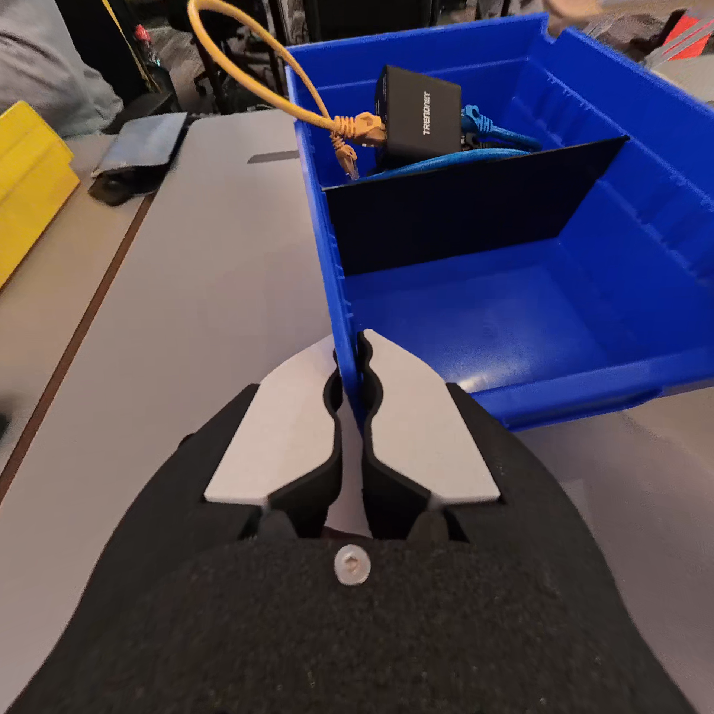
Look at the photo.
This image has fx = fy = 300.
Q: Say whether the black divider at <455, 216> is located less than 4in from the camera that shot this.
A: No
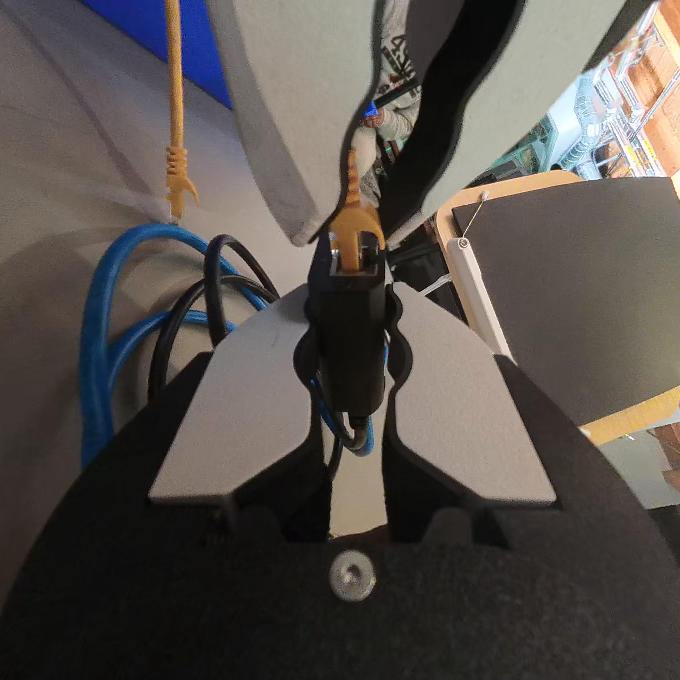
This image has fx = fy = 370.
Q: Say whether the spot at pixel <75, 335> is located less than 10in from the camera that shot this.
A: Yes
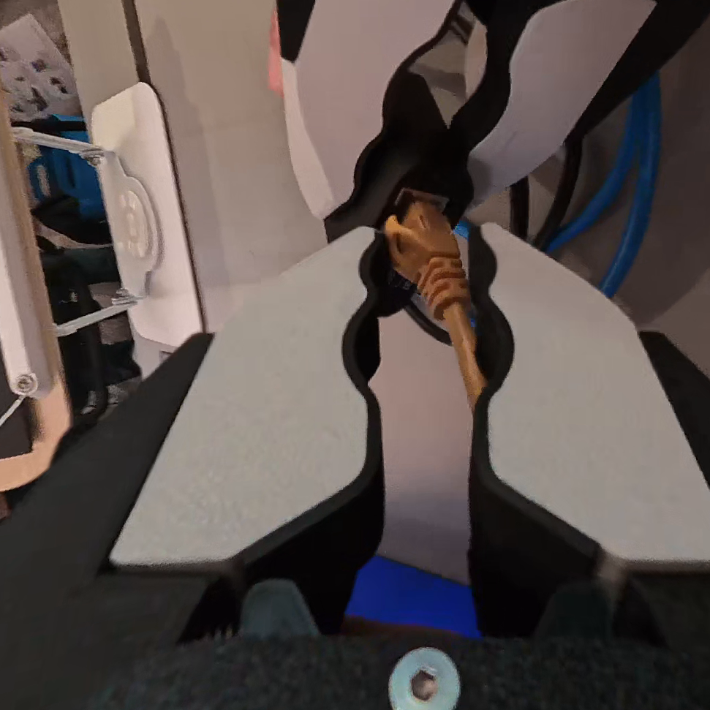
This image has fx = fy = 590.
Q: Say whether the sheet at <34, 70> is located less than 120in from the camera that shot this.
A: Yes
